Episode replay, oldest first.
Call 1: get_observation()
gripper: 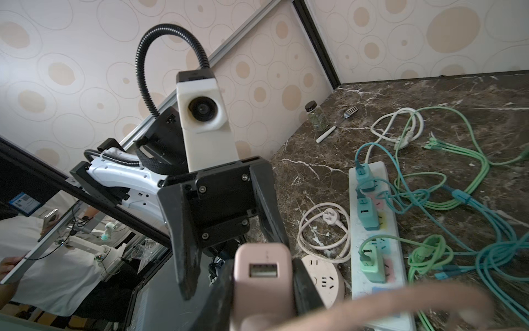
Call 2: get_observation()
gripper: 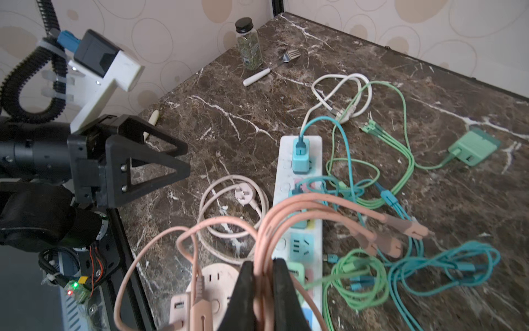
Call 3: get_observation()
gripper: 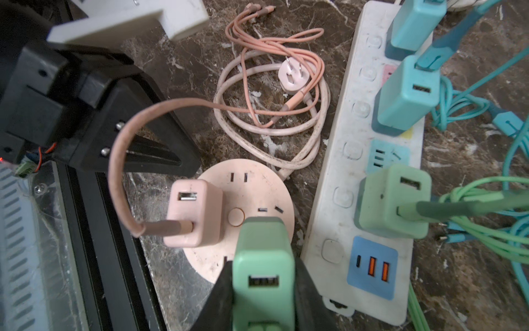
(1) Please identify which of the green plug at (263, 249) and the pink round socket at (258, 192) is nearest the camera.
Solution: The green plug
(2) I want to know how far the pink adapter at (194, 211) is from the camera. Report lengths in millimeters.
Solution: Approx. 117mm
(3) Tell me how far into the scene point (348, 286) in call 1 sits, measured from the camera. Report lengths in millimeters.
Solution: Approx. 345mm
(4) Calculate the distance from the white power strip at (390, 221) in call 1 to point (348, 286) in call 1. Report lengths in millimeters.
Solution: Approx. 136mm
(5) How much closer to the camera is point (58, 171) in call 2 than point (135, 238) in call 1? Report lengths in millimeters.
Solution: 967mm
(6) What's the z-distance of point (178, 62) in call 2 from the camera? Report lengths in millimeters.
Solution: Approx. 587mm
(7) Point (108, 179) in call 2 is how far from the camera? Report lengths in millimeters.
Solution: Approx. 174mm
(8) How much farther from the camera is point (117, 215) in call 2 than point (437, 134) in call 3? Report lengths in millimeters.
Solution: 186mm
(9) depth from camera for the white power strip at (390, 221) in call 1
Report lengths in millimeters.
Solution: Approx. 341mm
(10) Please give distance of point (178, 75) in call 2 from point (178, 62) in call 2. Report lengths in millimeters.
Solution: Approx. 36mm
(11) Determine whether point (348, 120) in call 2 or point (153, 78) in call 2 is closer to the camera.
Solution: Point (348, 120) in call 2
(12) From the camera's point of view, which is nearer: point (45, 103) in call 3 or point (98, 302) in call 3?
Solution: Point (45, 103) in call 3
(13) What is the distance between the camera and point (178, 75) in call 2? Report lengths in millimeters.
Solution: Approx. 608mm
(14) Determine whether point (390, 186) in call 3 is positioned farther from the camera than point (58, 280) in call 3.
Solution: No
